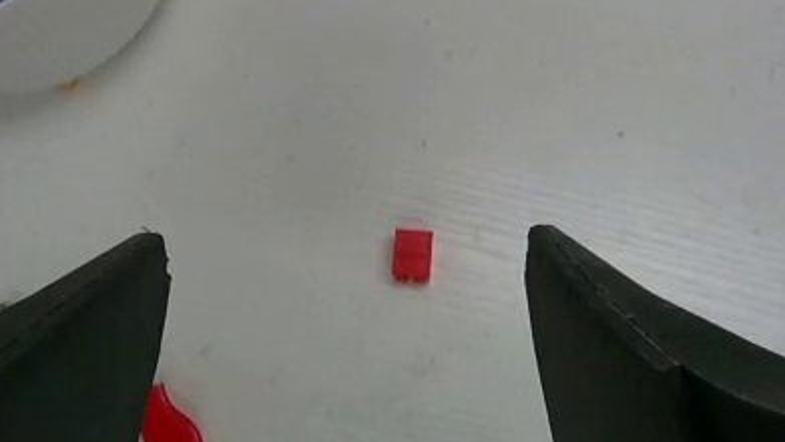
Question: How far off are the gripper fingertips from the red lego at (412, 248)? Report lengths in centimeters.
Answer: 18.2 cm from the fingertips.

